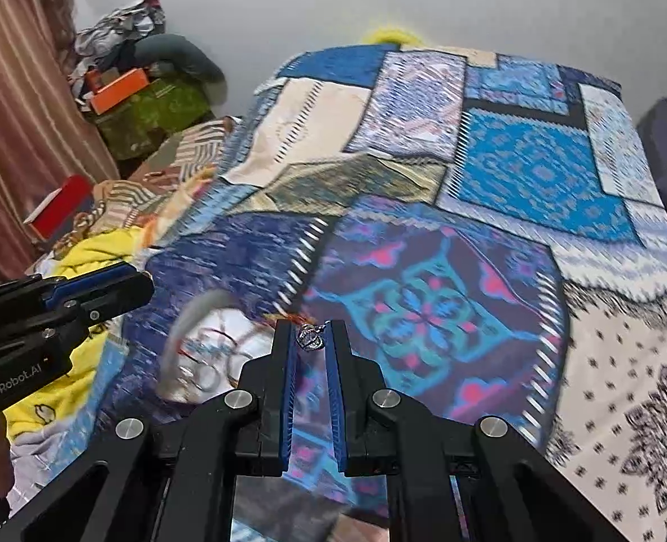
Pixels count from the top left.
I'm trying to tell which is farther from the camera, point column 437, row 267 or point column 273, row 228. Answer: point column 273, row 228
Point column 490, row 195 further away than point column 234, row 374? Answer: yes
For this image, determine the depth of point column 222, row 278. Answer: 0.302 m
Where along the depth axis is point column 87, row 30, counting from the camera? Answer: 1.092 m
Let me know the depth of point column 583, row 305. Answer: 0.212 m
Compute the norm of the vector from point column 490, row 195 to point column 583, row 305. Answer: 0.201 m
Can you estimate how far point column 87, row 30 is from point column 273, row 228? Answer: 1.797 m
